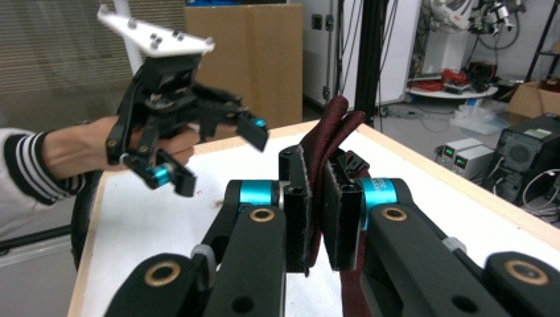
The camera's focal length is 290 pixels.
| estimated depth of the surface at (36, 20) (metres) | 2.09 |
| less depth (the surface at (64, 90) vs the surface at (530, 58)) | surface at (64, 90) |
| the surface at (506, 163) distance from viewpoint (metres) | 1.38 |
